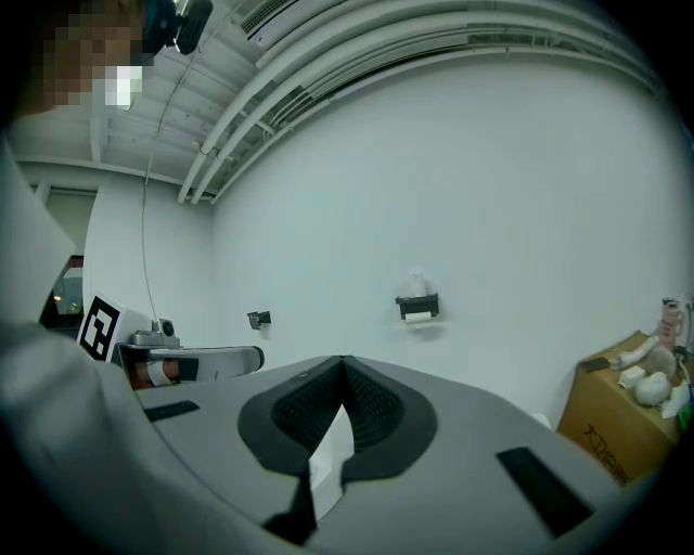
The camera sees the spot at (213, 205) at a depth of 2.004 m.
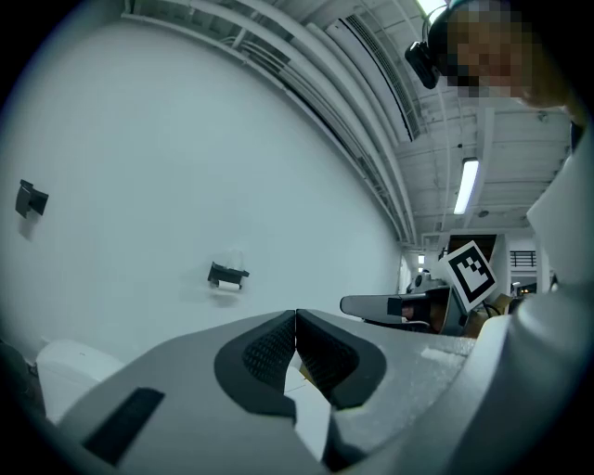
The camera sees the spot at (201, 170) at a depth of 0.617 m.
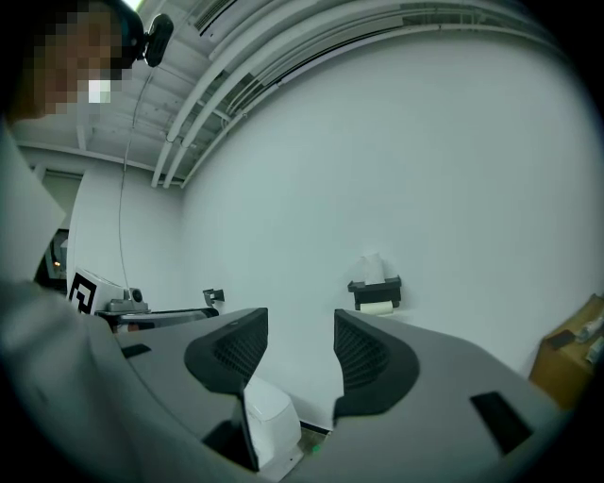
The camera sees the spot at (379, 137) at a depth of 0.521 m.
